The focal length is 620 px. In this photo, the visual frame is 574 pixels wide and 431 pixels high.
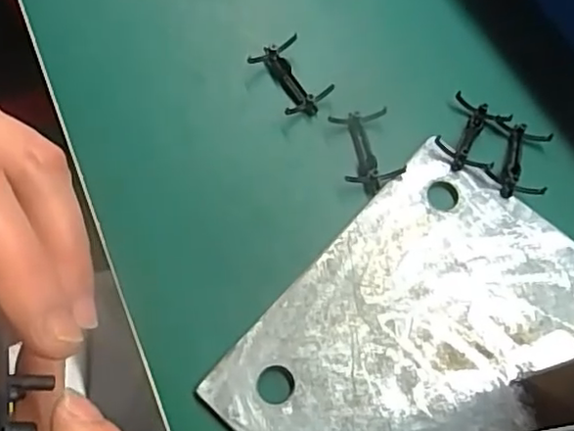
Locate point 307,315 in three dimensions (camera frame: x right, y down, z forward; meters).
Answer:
(0.011, 0.051, 0.316)

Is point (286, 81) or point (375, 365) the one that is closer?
point (375, 365)

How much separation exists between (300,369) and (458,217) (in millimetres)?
122

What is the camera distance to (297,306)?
317 millimetres

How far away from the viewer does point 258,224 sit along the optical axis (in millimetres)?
341

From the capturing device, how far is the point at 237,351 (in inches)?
12.08

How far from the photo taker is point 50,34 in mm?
389

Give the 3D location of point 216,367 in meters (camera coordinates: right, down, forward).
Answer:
(-0.035, 0.075, 0.303)

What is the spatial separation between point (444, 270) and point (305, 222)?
0.261 ft

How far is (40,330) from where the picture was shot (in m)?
0.15

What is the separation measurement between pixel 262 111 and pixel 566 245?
19.1 centimetres

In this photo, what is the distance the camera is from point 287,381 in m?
0.30

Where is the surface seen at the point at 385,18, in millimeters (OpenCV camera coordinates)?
(65, -130, 406)

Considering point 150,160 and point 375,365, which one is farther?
point 150,160

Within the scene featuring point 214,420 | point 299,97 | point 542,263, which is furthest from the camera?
point 299,97

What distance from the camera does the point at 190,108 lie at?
14.69 inches

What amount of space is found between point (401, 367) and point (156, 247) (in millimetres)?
143

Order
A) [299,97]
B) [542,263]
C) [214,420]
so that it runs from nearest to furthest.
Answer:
[214,420] < [542,263] < [299,97]

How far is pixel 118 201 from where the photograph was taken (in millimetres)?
343

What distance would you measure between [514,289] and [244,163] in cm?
16.6

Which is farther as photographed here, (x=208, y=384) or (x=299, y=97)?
(x=299, y=97)

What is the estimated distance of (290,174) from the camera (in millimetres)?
359

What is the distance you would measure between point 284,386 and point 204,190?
0.12 m
